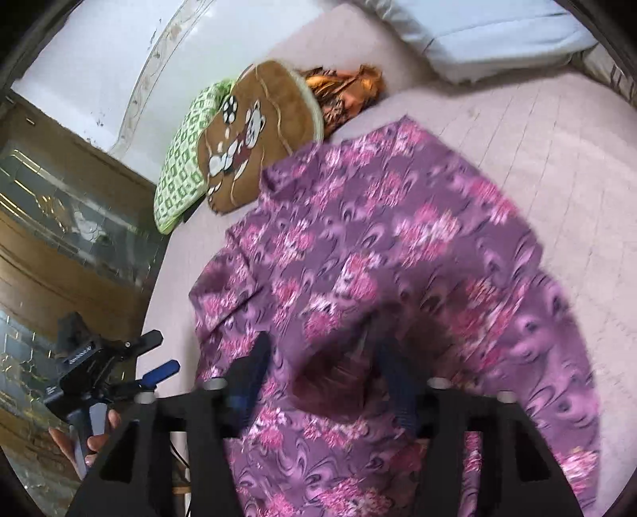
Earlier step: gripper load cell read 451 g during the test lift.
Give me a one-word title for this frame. Laundry
Range to the shirt at pixel (398, 247)? Reply in plain English. Measured from the camera, the shirt at pixel (398, 247) is 21.0 centimetres away.
What's the depth to the green checked pillow at pixel (183, 155)? Reply in plain English. The camera is separated from the green checked pillow at pixel (183, 155) by 56.7 centimetres.
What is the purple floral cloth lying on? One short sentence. It is lying on a pale, quilted-looking sofa or bed surface.
How far away does the spot at pixel (415, 432) sit from the point where this was shot? Reply in plain English. The depth at the spot at pixel (415, 432) is 6.4 centimetres.
What depth does the camera see the spot at pixel (388, 165) at? Reply in plain English. Relative to the camera, the spot at pixel (388, 165) sits at a depth of 25.5 centimetres.
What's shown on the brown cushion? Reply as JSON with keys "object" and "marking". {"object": "brown cushion", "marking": "white cartoon animal"}
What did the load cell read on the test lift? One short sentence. The load cell read 451 g during the test lift.
